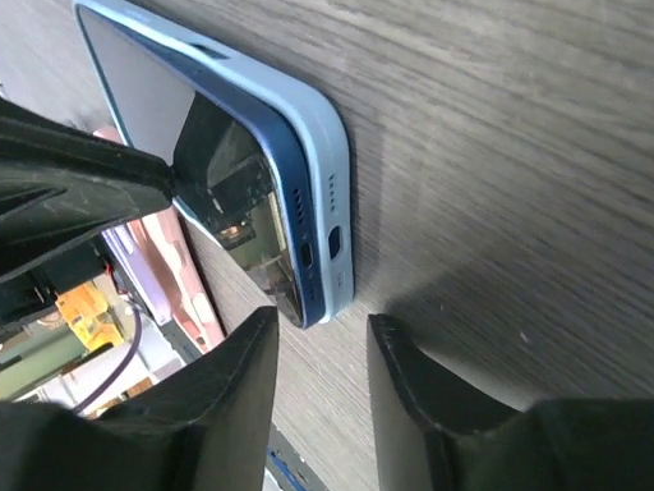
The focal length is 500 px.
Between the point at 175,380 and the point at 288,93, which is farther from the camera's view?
the point at 288,93

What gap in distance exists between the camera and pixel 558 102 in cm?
7.4

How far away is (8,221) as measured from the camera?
17.7cm

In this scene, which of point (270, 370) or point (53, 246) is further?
point (53, 246)

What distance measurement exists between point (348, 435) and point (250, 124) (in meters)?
0.16

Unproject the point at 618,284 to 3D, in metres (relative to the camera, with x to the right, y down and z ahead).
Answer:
(0.048, 0.006, 0.081)

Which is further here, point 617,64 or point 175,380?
point 175,380

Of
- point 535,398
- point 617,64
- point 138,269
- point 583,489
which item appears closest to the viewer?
point 583,489

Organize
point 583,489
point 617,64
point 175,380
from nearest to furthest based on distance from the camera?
1. point 583,489
2. point 617,64
3. point 175,380

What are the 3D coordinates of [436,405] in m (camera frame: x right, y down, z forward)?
(0.017, 0.025, 0.076)

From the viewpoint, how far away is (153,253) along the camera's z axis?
1.041 ft

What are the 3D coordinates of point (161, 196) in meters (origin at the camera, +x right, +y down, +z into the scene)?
(-0.061, -0.018, 0.184)

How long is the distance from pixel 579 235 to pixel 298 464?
29.8 centimetres

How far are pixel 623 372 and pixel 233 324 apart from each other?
223mm

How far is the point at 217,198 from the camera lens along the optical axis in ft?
0.52

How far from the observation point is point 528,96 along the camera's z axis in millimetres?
78

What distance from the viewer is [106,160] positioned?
173mm

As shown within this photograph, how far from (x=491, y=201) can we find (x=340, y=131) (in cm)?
3.9

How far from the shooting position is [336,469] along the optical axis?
0.27 m

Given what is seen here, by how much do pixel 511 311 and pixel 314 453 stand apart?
0.22 metres

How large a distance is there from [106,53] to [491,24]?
0.530 feet

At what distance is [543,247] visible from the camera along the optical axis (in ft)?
0.29

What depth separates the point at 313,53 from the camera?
0.11 metres
